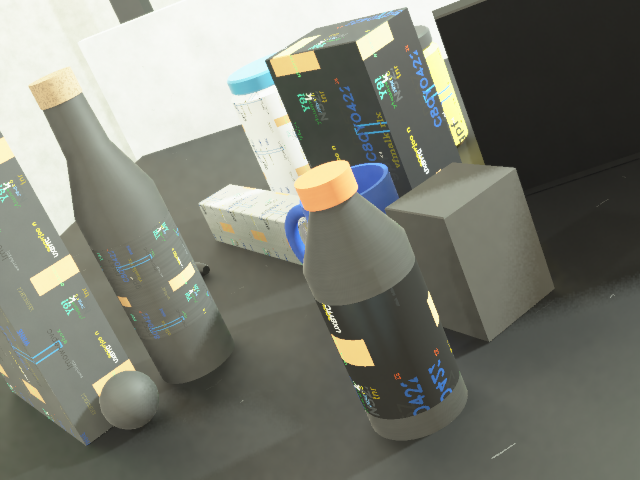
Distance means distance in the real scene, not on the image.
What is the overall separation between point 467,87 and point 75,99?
25.7cm

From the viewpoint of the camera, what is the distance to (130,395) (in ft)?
1.911

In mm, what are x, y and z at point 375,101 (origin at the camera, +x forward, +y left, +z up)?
(649, -41, 102)

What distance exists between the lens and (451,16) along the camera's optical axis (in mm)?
525

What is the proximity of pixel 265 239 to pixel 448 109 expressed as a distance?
215 mm

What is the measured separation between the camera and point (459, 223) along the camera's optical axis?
19.88 inches

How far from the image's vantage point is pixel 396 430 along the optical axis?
1.567 ft

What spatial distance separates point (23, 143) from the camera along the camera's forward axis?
329.2 centimetres

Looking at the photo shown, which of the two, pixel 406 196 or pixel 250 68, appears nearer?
pixel 406 196

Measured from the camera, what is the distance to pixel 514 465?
1.407 ft

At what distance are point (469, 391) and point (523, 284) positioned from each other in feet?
0.274

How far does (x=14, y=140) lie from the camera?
3268mm

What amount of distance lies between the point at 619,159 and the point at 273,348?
30.0 cm

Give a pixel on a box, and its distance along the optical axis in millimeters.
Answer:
(366, 98), 653 millimeters

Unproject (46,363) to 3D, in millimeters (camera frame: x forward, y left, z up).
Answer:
(585, 182, -82)

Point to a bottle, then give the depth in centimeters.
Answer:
(134, 239), 59.2 centimeters

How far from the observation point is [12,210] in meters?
0.563

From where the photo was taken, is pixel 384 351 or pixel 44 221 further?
pixel 44 221

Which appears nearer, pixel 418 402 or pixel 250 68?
pixel 418 402
